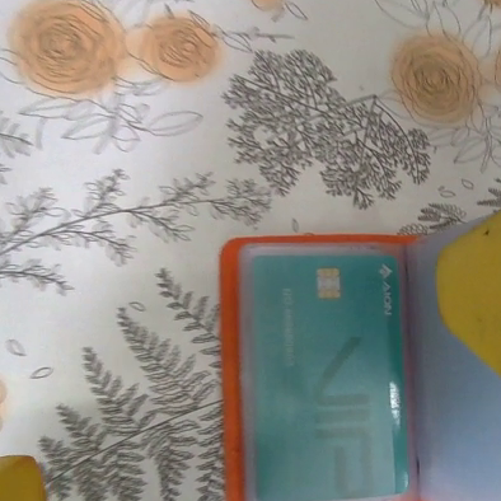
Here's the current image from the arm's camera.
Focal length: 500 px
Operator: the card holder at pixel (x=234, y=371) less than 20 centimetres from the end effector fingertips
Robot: yes
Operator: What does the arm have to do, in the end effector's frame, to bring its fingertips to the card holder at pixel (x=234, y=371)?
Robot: left: 1.8 centimetres / down: 3.0 centimetres / forward: 7.8 centimetres
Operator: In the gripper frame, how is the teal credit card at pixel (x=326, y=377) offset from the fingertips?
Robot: right: 1.4 centimetres / down: 3.0 centimetres / forward: 7.4 centimetres
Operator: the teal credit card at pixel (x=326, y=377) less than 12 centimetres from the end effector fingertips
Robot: yes
